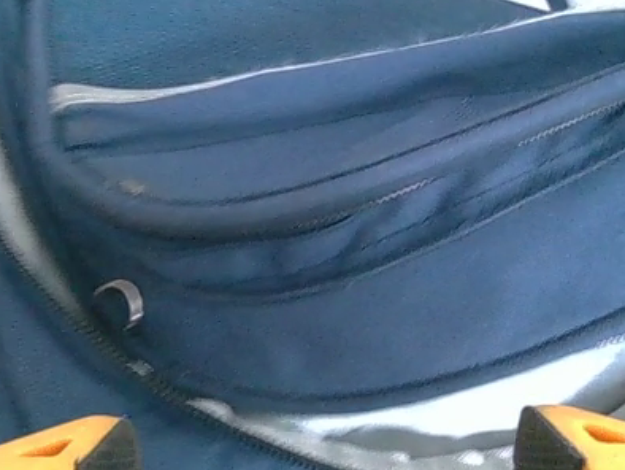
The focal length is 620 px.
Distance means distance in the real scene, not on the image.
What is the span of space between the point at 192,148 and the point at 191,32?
4.6 centimetres

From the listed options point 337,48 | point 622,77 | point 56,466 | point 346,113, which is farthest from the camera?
point 337,48

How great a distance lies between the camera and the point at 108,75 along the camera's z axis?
0.586 ft

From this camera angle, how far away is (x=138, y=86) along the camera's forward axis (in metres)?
0.180

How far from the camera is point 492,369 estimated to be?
0.493ft

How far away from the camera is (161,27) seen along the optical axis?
0.624 feet

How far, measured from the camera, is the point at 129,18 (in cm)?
18.8

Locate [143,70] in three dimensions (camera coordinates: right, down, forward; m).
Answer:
(-0.051, -0.049, 0.183)

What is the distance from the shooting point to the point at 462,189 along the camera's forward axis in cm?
14.5

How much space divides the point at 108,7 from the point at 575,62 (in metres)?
0.136

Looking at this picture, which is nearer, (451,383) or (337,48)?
(451,383)

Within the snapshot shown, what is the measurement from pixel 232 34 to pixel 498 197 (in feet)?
0.338

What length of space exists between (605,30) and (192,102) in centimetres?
10.8

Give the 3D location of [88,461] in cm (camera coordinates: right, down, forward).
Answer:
(-2.8, 2.8, 7.9)

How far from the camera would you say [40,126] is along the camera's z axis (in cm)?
16.7

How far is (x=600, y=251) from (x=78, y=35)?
0.155m

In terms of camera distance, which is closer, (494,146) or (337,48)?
(494,146)

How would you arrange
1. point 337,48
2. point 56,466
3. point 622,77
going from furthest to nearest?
1. point 337,48
2. point 622,77
3. point 56,466

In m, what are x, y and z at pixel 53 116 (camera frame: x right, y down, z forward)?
(-0.071, -0.032, 0.168)

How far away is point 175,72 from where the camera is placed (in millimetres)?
186

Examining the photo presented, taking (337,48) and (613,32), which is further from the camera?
(337,48)

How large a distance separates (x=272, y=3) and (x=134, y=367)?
12.4cm

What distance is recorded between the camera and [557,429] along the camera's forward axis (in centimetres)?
8.1
